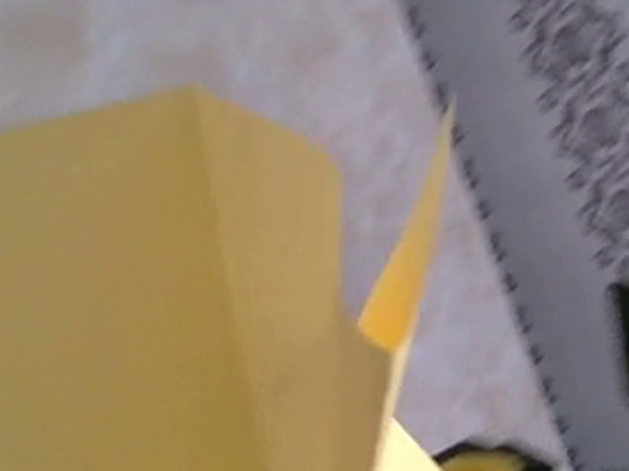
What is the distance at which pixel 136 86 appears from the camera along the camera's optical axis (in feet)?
1.239

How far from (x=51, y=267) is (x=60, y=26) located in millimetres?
105

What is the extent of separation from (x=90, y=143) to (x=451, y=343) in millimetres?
266

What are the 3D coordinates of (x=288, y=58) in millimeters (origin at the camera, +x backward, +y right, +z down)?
(-472, -13, -91)

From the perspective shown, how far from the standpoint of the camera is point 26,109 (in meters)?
0.330

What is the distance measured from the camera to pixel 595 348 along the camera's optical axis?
66.1 centimetres

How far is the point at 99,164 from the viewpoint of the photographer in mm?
341

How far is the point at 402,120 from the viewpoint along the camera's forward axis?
0.554 m

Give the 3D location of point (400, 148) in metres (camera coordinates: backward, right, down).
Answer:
(-0.542, 0.051, -0.052)

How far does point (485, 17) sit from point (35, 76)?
1.296ft

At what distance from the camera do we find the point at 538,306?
0.675 metres

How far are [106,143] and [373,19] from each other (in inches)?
10.16

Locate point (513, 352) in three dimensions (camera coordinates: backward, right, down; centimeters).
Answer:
(-58.7, 13.0, 7.7)

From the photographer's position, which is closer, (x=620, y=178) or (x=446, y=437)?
(x=446, y=437)

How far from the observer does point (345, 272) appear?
0.461 metres

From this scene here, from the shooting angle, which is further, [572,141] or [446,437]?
[572,141]

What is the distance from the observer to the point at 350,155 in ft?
1.622

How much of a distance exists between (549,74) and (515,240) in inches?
4.85

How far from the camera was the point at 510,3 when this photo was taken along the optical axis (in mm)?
636

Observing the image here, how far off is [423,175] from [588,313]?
19.4cm
